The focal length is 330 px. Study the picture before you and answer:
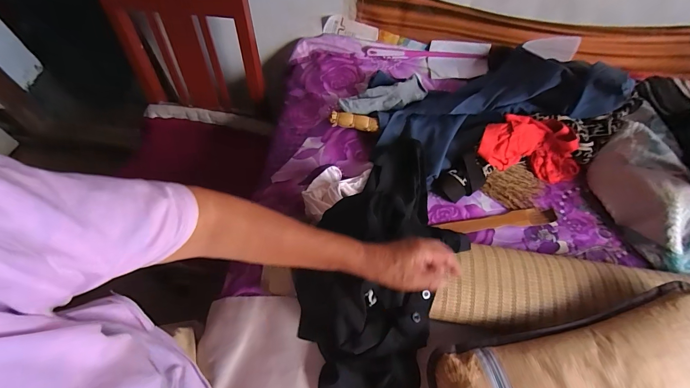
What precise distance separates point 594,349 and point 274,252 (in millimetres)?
458

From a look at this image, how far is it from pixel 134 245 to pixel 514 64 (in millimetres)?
877

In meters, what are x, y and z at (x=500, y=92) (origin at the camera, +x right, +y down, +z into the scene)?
(0.355, -0.233, 0.753)

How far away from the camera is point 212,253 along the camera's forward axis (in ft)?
1.160

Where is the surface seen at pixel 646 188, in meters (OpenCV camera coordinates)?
(0.576, -0.011, 0.630)

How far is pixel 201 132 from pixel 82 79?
1146mm

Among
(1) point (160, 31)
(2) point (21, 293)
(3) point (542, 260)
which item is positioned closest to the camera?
(2) point (21, 293)

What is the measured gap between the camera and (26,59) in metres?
1.446

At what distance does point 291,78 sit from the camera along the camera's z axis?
894mm

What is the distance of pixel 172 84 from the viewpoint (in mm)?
965

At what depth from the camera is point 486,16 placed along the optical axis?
2.557ft

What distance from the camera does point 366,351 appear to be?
47.2cm

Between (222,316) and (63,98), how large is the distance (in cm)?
166.4

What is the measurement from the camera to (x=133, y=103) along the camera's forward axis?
1709 mm

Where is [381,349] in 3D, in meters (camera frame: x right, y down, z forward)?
(0.051, 0.221, 0.470)

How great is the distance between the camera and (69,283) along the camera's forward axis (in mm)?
209

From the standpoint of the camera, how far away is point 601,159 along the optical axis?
700mm

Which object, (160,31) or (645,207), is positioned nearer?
(645,207)

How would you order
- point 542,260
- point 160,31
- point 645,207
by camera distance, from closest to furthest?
point 542,260 → point 645,207 → point 160,31

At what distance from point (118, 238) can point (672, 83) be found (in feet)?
3.596

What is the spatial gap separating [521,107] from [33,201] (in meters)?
0.799

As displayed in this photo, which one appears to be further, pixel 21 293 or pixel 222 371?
pixel 222 371

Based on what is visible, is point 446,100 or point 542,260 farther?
point 446,100
